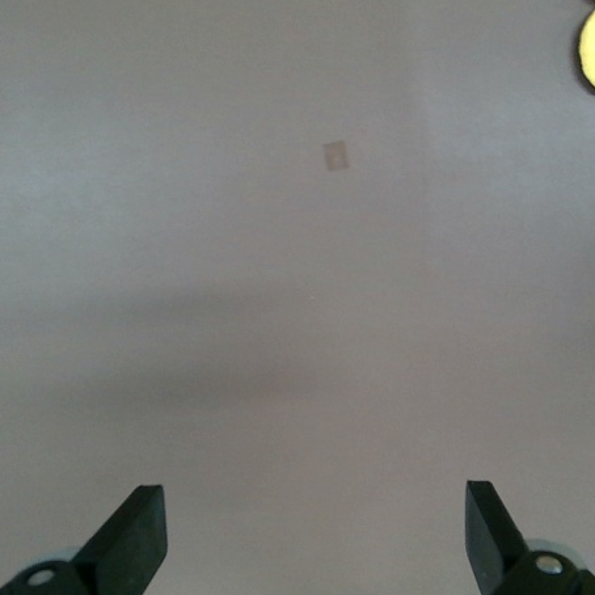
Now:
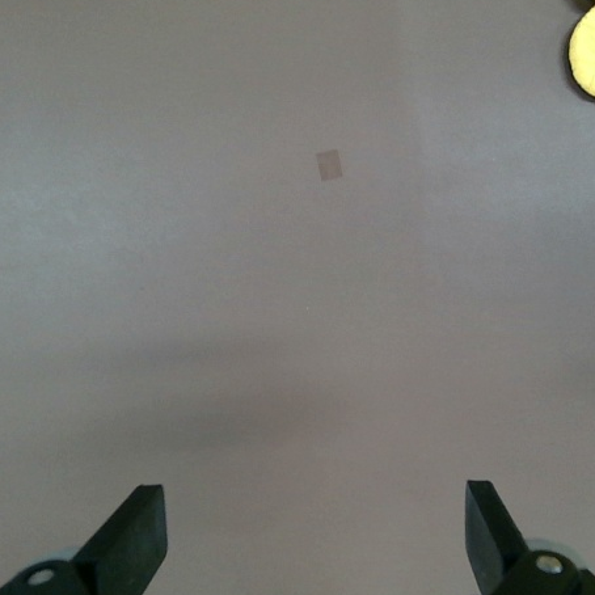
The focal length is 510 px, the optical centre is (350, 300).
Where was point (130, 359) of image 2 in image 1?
[136, 346]
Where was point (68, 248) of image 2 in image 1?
[73, 235]
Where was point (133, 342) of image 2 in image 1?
[139, 329]
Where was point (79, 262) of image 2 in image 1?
[84, 249]
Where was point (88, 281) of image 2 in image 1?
[93, 268]
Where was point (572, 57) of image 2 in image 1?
[582, 51]
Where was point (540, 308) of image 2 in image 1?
[540, 301]
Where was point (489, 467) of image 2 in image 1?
[486, 452]
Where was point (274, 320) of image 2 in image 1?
[279, 309]
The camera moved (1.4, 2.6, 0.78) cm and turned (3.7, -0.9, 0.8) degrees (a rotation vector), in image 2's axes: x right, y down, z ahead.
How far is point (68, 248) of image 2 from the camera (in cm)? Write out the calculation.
In image 1: (73, 235)
Lens distortion: small
Corrected for the turn = (73, 235) rotated by (-3.7, 0.9, -0.8) degrees = (84, 272)
Disparity in y = 272 - 248 = 24 px
Pixels from centre = 272 - 300 = -28 px
Depth = (focal length × move down - pixels from centre × move ahead) / disparity = (510 × 2.6 - (-28) × 0.78) / 24 = (1326 - (-21.84)) / 24 = 1347.84 / 24 = 56.2 cm
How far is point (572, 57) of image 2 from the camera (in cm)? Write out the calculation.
In image 1: (582, 51)
Lens distortion: small
Corrected for the turn = (582, 51) rotated by (-3.7, 0.9, -0.8) degrees = (582, 86)
Disparity in y = 86 - 57 = 29 px
Pixels from centre = 86 - 300 = -214 px
Depth = (focal length × move down - pixels from centre × move ahead) / disparity = (510 × 2.6 - (-214) × 0.78) / 29 = (1326 - (-166.92)) / 29 = 1492.92 / 29 = 51.5 cm
